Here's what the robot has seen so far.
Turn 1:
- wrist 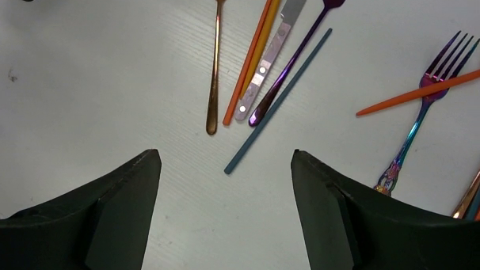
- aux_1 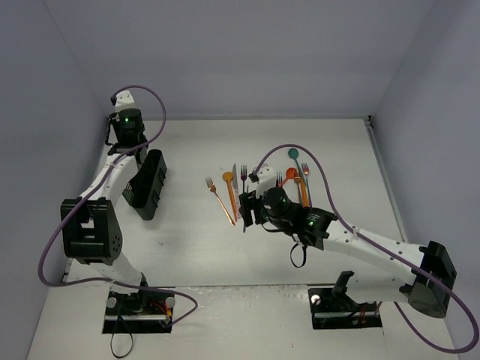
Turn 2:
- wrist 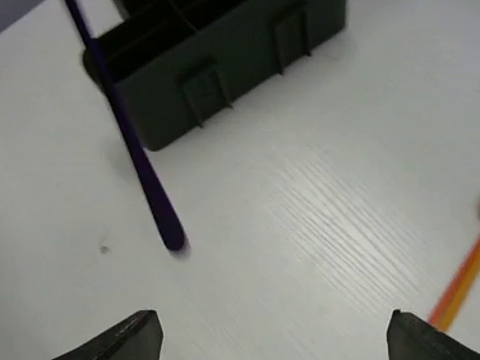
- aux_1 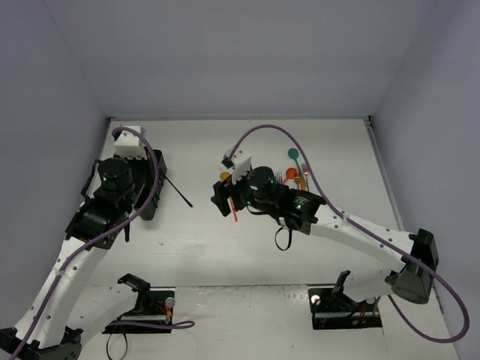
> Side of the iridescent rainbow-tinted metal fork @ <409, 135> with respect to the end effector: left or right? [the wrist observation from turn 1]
right
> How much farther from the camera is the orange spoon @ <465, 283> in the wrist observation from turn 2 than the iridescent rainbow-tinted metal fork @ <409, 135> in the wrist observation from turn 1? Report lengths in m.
0.089 m
